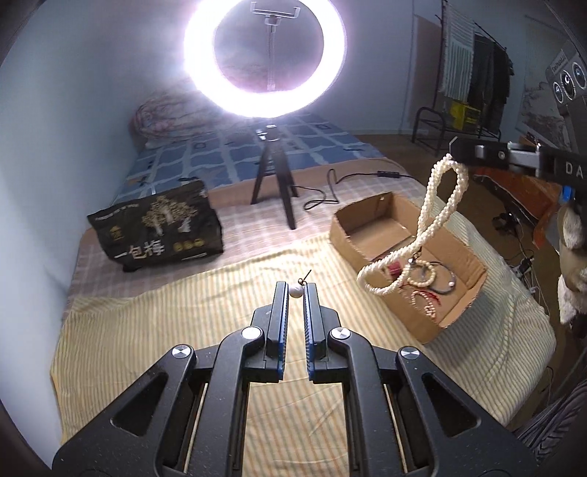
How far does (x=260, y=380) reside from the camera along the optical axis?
6.6 centimetres

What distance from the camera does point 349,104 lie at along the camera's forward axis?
64.88 inches

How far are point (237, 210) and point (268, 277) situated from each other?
203 mm

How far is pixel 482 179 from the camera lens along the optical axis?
125.5 cm

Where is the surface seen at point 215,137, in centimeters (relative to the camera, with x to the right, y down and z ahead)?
(-36.3, -43.6, 93.9)

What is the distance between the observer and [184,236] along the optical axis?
1.151ft

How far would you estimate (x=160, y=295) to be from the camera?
1.052ft

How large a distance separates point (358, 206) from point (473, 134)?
7.675 ft

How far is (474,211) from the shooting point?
1041mm

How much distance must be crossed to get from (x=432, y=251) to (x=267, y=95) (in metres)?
0.411

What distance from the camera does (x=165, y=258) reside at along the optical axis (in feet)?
1.185

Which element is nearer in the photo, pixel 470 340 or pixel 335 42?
pixel 470 340

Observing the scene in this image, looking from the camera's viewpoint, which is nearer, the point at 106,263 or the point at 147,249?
the point at 147,249

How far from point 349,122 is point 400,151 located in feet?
1.671

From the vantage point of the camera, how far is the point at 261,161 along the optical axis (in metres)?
0.435

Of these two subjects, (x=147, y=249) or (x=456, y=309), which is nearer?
(x=456, y=309)

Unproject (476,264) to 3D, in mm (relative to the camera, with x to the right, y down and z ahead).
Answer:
(314, 56, 293)

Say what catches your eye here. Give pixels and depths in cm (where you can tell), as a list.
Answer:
- black snack bag (158, 228): 33.1 cm
- open cardboard box (371, 241): 40.5 cm
- yellow striped cloth (183, 330): 28.3 cm
- thick twisted pearl necklace (436, 219)
- black tripod (282, 177): 42.2 cm
- clothes rack (473, 73)
